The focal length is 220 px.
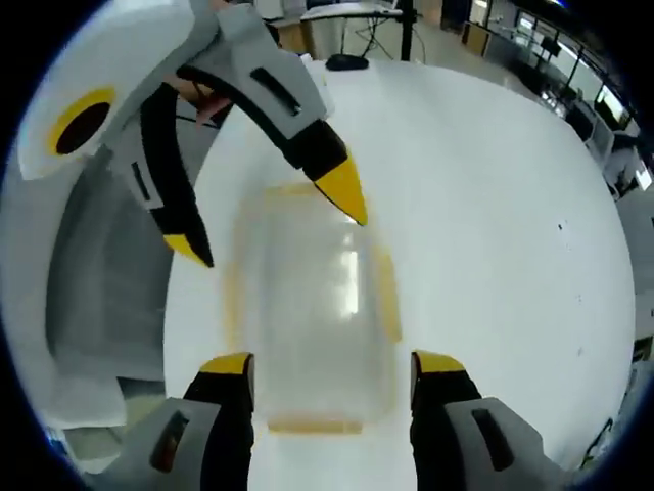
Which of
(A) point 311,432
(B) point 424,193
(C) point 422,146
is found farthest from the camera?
(C) point 422,146

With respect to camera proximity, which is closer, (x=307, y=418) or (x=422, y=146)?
(x=307, y=418)

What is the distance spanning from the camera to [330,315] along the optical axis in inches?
7.83

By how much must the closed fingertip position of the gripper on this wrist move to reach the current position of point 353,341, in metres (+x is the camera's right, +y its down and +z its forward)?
(0.010, 0.028, 0.061)

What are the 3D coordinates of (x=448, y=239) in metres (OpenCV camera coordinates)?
(0.129, -0.013, 0.212)

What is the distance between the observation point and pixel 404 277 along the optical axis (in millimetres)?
204

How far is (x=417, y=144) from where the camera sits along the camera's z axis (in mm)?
262

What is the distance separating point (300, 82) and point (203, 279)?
23.5 centimetres

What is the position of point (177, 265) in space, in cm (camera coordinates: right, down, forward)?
(-20.3, 1.8, 23.5)

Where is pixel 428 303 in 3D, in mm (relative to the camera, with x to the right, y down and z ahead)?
(96, 50, 193)

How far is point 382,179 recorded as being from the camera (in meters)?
0.24

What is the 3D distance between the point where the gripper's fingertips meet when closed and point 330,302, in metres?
0.08

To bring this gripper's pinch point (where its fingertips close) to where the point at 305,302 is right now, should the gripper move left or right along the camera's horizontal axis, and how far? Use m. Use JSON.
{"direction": "left", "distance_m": 0.036}

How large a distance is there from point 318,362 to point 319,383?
0.069 feet

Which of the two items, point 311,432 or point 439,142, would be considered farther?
point 439,142

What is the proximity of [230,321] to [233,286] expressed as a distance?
0.04m

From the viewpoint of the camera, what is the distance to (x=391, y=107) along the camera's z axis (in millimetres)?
297

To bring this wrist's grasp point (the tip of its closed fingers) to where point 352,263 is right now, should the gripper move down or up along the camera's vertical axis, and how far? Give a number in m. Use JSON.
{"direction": "up", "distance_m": 0.044}

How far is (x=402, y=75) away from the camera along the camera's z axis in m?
0.35

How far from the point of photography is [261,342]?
0.640 ft

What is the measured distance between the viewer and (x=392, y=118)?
28.7 cm

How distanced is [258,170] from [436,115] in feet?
1.02

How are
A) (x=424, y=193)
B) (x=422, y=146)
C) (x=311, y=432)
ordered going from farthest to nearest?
1. (x=422, y=146)
2. (x=424, y=193)
3. (x=311, y=432)

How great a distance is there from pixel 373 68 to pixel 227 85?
505 millimetres

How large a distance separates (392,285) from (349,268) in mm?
46

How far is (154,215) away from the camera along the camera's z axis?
10.4 cm

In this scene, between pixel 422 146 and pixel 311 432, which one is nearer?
pixel 311 432
